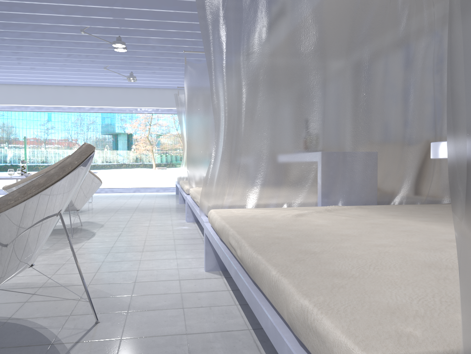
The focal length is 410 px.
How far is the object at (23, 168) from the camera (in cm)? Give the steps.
Opposite edges: (23, 160), (23, 175)
Actual span ~ 17.8 cm
Span in the image = 175 - 160 = 15 px
Distance from the camera = focal length * actual span / span in the image = 410 * 17.8 / 15 = 486.5 cm
